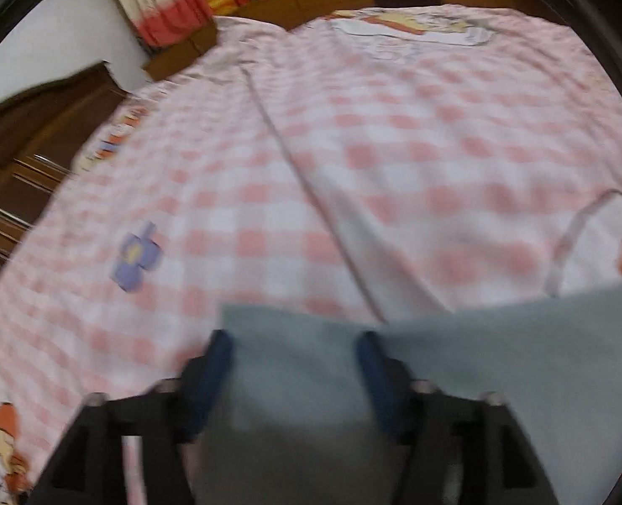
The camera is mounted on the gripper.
Which lies at a shorter distance from the camera: point (327, 198) or point (331, 67)?
Answer:
Point (327, 198)
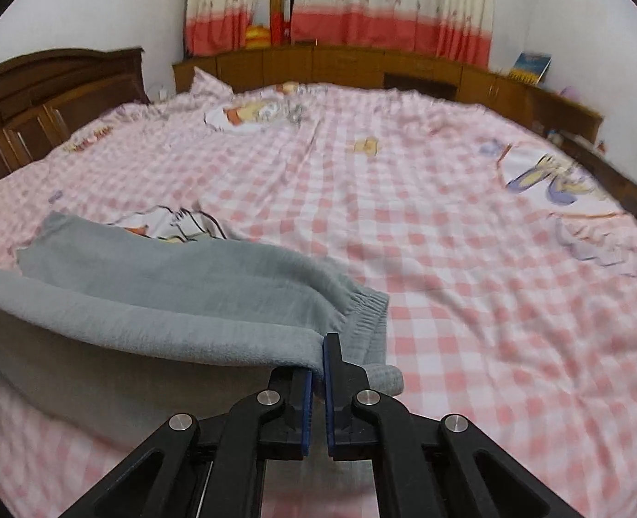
Which lies at a shorter distance from the camera: point (321, 301) or point (112, 426)?
Answer:
Point (112, 426)
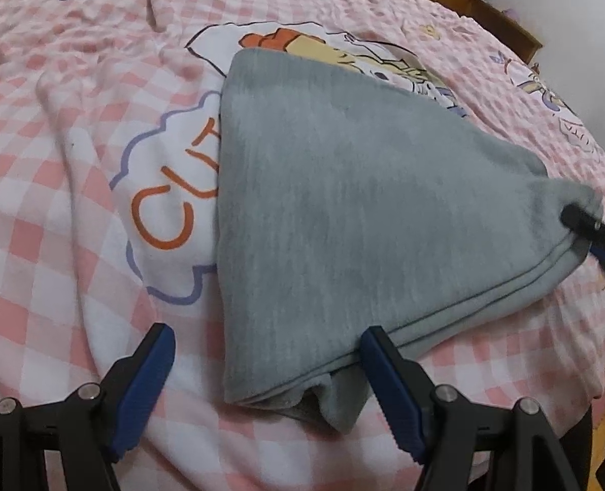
Which lies at a shorter distance from the camera: point (63, 324) or point (474, 394)?
Answer:
Point (63, 324)
